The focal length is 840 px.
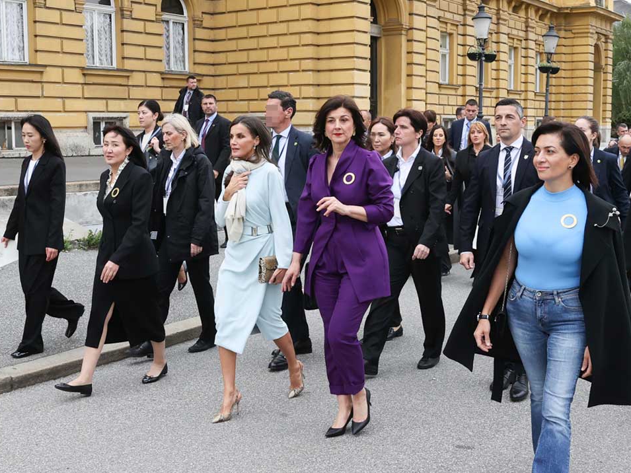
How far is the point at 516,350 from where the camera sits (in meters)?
4.08

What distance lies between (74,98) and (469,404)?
19.2 meters

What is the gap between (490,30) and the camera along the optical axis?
38419mm

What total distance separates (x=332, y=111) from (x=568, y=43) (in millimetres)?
45150

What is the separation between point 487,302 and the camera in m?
4.06

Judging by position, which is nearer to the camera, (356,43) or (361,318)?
(361,318)

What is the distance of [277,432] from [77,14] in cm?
1992

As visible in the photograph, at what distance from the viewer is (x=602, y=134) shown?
49252 mm

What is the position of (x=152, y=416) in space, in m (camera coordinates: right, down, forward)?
(-1.03, 1.14, 5.32)

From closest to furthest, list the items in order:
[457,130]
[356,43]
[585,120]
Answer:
[585,120] < [457,130] < [356,43]

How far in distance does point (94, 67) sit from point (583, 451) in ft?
68.6

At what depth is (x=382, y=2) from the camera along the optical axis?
29.8 m

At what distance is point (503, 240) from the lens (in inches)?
155

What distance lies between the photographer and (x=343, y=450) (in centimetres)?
472

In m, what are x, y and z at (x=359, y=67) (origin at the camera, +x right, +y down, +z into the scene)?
(1.33, -5.07, 25.35)

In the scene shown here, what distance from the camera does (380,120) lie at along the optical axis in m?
7.39

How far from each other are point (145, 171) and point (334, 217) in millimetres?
1667

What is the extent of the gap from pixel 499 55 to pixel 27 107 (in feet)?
79.5

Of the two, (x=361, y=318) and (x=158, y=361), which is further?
(x=158, y=361)

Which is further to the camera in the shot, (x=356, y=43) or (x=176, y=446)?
(x=356, y=43)

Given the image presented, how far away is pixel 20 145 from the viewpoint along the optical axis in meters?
21.3

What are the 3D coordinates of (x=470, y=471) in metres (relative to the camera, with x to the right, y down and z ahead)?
(0.81, 1.23, 4.42)

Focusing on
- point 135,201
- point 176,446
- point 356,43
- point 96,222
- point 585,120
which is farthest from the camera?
point 356,43
